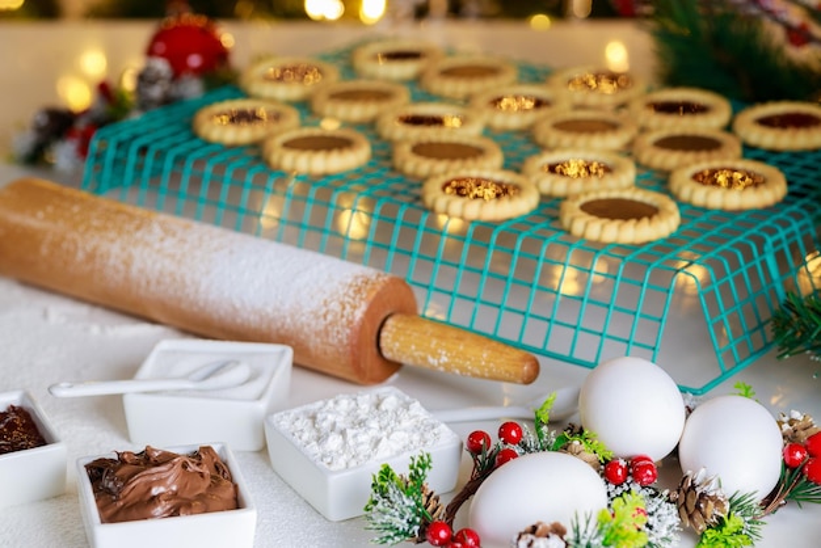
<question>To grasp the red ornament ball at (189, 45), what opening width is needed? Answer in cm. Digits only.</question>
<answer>5.4</answer>
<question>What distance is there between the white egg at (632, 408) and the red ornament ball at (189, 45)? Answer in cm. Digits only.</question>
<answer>54.2</answer>
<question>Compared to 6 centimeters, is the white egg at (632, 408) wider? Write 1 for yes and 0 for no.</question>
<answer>0</answer>
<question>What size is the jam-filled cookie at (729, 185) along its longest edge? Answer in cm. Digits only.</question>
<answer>6.5</answer>
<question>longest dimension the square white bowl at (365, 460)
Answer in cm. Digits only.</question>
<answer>8.5</answer>
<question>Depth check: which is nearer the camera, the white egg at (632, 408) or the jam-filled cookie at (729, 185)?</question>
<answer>white egg</answer>
